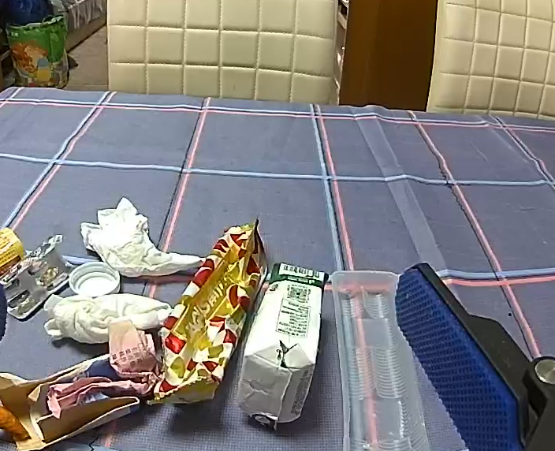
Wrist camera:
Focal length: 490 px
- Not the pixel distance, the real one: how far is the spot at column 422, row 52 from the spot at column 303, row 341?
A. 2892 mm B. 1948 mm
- B.
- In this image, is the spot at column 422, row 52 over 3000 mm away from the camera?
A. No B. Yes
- A.
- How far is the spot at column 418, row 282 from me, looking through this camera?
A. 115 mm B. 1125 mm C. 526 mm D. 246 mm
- A.
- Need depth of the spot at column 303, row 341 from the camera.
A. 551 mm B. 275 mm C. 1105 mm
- B.
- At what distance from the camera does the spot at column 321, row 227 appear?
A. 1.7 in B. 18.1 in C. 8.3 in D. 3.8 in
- B.
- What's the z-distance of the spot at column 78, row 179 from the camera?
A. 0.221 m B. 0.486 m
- B.
